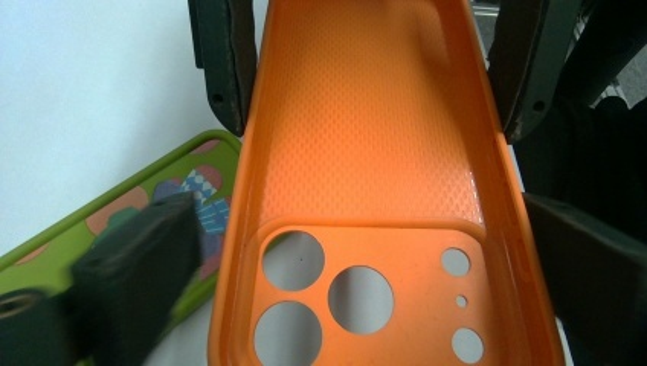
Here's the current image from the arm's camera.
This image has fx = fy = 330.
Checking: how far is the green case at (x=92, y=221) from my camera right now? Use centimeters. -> Maybe 16.3 centimeters.
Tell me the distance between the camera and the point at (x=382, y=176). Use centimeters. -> Approximately 10.0 centimeters.
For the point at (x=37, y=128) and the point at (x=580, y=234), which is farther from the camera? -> The point at (x=37, y=128), I'd say.
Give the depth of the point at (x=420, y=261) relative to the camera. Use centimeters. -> Depth: 8.8 centimeters.
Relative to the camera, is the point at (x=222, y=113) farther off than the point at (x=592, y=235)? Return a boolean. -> true
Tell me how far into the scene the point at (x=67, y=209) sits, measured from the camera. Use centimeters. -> Maybe 17.6 centimeters.
